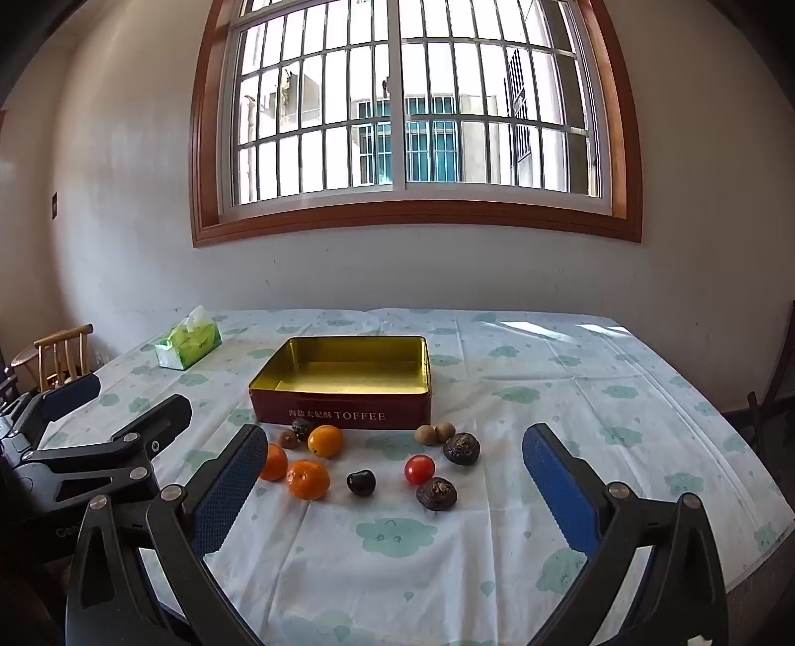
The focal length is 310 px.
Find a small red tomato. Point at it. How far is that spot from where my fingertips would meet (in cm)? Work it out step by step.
Where the fingertips would meet: pixel (398, 423), depth ≈ 12.9 cm
Small red tomato: pixel (421, 467), depth ≈ 26.8 cm
Ahead = object depth - fingertip depth = 26.8 - 12.9 = 13.9 cm
Right of the fingertips ≈ 2.2 cm
Down from the fingertips ≈ 8.4 cm
Distance = √(ahead² + right² + down²) = √(13.9² + 2.2² + 8.4²) = 16.4 cm
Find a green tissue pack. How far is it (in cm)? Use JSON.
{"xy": [194, 337], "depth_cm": 53.2}
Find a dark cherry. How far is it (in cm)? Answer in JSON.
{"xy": [362, 481], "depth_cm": 26.3}
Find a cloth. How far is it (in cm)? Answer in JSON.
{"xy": [343, 568], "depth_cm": 19.1}
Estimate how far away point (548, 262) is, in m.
0.781
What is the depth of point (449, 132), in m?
0.875
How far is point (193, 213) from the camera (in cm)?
87.6
